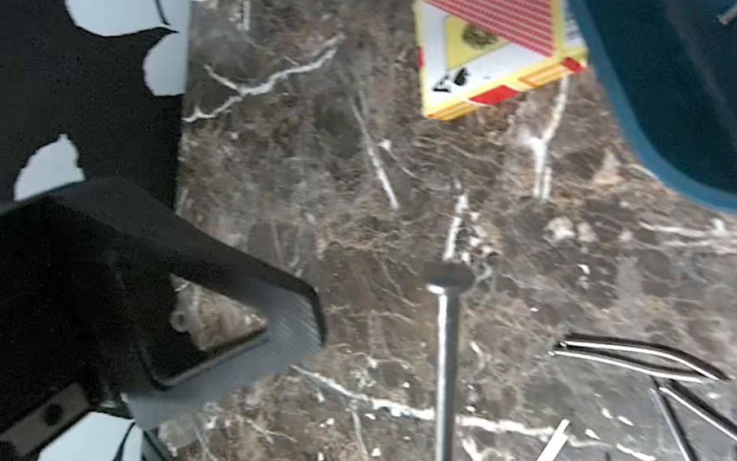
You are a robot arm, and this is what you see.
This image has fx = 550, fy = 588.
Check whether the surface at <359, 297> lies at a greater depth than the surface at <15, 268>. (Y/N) Y.
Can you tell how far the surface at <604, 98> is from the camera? Roughly 0.248 metres.
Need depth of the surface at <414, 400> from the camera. Roughly 0.346 metres.
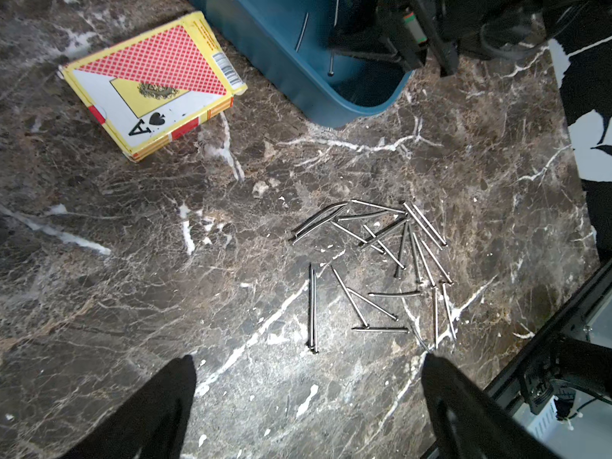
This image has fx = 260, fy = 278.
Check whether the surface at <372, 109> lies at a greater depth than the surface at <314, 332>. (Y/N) N.
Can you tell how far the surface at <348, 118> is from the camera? Roughly 0.223 metres.
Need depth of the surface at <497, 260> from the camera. Roughly 0.376 metres.
